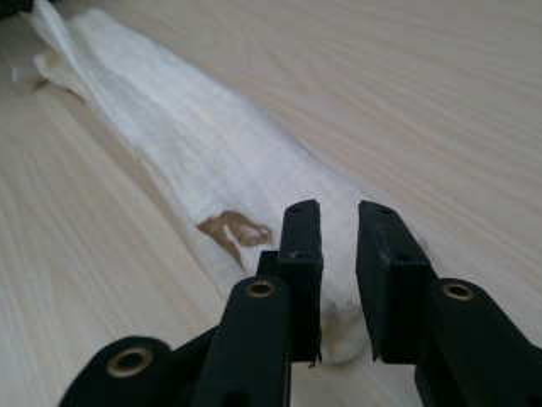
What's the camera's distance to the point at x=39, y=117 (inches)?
Approximately 10.0 inches.
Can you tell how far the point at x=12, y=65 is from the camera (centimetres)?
Roughly 30.3 centimetres.
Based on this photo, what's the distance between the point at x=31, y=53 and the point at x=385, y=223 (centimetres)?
The distance is about 34.0 centimetres.
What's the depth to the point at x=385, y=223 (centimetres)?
8.4 centimetres, roughly.
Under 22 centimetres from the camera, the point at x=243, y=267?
yes
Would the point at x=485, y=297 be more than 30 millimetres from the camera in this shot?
yes
